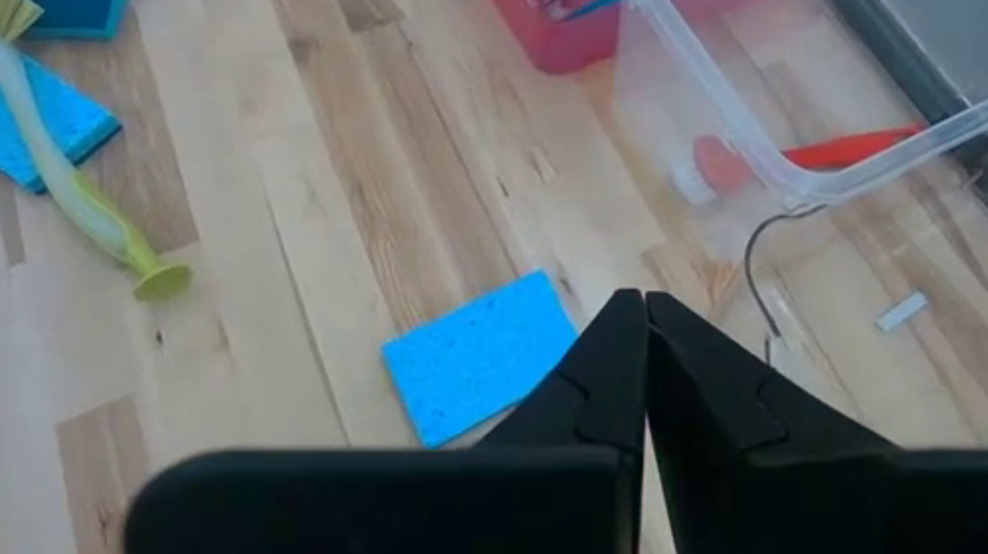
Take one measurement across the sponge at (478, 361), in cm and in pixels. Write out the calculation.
Real span ≈ 10.3 cm
Edge pixels: (401, 399), (568, 318)
Apparent span = √((568 - 401)² + (399 - 318)²) = 186 px
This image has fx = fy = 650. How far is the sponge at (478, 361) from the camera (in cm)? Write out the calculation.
Depth = focal length · real span / apparent span = 650 · 10.3 / 186 = 36.0 cm
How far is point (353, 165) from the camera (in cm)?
41.6
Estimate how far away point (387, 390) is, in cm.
36.1
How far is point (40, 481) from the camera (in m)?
0.328
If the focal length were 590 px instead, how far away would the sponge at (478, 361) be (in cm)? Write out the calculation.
Depth = focal length · real span / apparent span = 590 · 10.3 / 186 = 32.7 cm
